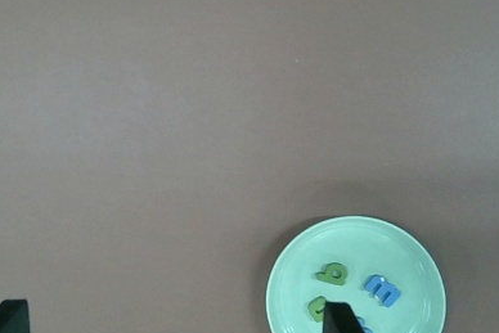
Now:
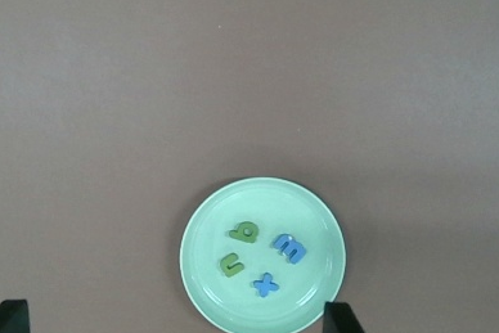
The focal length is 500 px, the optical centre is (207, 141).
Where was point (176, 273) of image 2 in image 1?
[262, 317]
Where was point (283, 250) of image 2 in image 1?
[375, 292]
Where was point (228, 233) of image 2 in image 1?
[315, 275]
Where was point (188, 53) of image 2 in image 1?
[265, 89]
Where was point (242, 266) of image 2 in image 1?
hidden
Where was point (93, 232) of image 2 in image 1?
[174, 276]
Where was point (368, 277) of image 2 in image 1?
[471, 320]
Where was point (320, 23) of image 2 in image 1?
[403, 51]
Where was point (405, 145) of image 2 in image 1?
out of view
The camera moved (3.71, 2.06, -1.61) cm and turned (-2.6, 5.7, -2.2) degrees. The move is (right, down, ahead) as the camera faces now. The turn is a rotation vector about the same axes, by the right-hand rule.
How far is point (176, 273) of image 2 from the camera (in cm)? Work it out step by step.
In image 1: (262, 317)
Lens distortion: small
With the camera's turn undone = (262, 317) rotated by (2.6, -5.7, 2.2) degrees = (205, 292)
Shift in x = 205 - 176 = 29 px
Pixels from centre = 205 - 207 = -2 px
Depth = (focal length * move right - pixels from centre * move ahead) / shift = (500 * 3.71 - (-2) * (-1.61)) / 29 = (1855 - 3.22) / 29 = 1851.78 / 29 = 63.9 cm
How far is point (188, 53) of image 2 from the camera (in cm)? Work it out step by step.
In image 1: (265, 89)
Lens distortion: small
With the camera's turn undone = (265, 89) rotated by (2.6, -5.7, 2.2) degrees = (218, 68)
Shift in x = 218 - 188 = 30 px
Pixels from centre = 218 - 207 = 11 px
Depth = (focal length * move right - pixels from centre * move ahead) / shift = (500 * 3.71 - 11 * (-1.61)) / 30 = (1855 - (-17.71)) / 30 = 1872.71 / 30 = 62.4 cm
